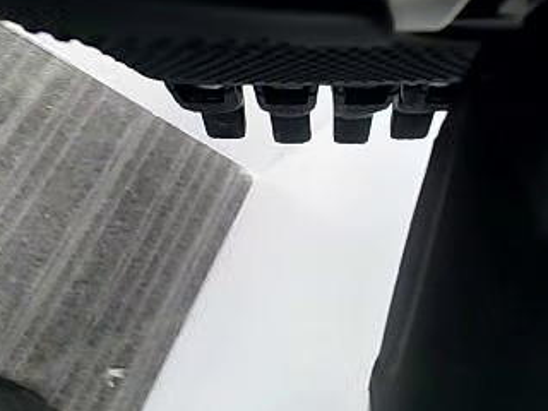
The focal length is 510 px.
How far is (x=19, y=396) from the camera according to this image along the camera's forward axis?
0.55 m

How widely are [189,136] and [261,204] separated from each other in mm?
165

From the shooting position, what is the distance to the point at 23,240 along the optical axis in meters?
0.59

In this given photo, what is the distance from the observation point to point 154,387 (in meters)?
0.60

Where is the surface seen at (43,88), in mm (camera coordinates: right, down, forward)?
(-276, -140, 644)

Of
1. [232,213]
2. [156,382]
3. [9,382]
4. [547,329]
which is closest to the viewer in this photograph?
[547,329]

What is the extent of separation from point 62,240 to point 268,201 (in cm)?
24.1

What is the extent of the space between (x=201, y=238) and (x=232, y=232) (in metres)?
0.04

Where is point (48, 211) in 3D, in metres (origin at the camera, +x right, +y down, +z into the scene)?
(-0.259, 0.008, 0.611)

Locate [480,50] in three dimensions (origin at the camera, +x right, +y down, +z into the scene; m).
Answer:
(0.022, -0.016, 0.054)

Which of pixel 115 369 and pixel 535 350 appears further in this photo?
pixel 115 369

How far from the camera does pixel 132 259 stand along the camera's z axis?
63.6 centimetres

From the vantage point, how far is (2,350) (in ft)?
1.83

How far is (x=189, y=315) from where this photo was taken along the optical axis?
643mm

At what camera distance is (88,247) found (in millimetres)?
619

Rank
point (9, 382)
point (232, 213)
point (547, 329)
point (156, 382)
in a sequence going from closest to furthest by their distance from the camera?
point (547, 329) → point (9, 382) → point (156, 382) → point (232, 213)

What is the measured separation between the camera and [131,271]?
2.072ft

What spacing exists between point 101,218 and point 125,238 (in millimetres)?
37

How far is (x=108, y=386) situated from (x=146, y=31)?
0.60 metres

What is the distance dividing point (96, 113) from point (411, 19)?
26.09 inches

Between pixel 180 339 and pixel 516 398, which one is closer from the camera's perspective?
pixel 516 398

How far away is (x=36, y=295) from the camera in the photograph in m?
0.58

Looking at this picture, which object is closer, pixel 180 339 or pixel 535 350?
pixel 535 350
